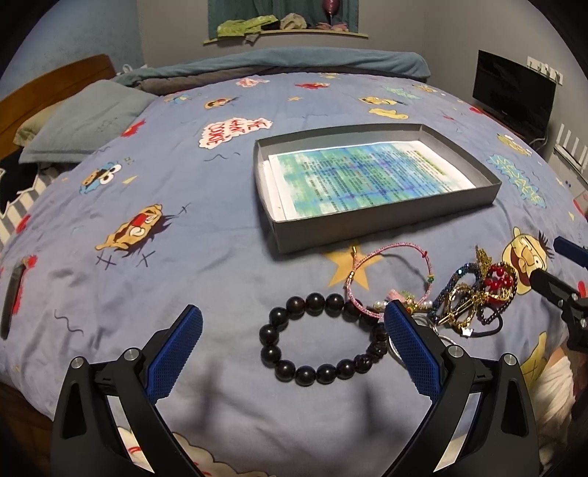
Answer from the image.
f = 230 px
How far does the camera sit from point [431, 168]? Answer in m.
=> 0.276 meters.
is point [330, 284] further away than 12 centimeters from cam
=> Yes.
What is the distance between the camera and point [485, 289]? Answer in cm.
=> 16.0 centimeters.
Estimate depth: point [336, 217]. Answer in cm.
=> 17.4 centimeters.
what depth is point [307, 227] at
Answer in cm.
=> 17.7 centimeters.
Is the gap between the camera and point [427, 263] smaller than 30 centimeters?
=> Yes.
